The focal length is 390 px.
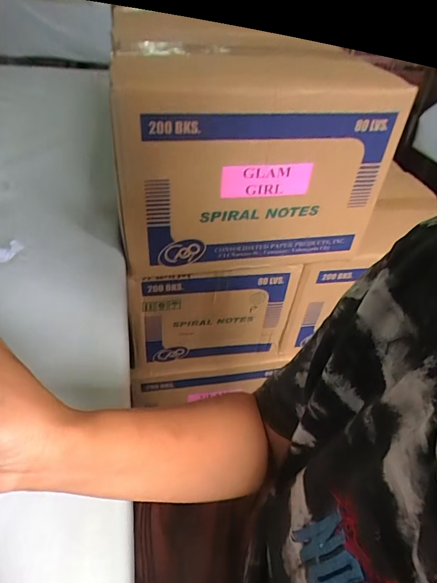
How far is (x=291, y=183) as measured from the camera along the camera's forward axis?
0.58 metres

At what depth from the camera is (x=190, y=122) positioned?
49.0 centimetres

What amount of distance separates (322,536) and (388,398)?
10.7cm

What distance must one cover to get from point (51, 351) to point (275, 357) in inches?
20.25

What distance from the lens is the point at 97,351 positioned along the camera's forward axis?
0.57 metres

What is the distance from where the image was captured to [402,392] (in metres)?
0.21

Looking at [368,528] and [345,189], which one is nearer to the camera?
[368,528]

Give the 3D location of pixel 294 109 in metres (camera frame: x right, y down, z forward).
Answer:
(0.100, -0.237, 0.505)

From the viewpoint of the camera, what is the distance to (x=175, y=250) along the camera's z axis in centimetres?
62.2

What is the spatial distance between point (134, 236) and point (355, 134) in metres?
0.35

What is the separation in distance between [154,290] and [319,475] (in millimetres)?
495

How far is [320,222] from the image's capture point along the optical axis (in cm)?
64.4

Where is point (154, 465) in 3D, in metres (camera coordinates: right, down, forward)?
(-0.040, 0.110, 0.244)

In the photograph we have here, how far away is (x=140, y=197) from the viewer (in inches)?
21.72

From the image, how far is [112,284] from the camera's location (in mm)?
577

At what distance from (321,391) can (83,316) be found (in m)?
0.40

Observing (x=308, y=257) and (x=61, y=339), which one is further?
(x=308, y=257)

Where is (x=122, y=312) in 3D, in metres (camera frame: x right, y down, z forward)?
(-0.142, 0.032, 0.571)

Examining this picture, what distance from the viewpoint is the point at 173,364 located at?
86.5 cm

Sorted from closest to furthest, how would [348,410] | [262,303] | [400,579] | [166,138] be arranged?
1. [400,579]
2. [348,410]
3. [166,138]
4. [262,303]

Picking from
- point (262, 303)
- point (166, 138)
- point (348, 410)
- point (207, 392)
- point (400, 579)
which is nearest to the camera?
point (400, 579)

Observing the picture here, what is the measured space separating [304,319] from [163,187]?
1.462ft

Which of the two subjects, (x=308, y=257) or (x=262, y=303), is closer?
(x=308, y=257)
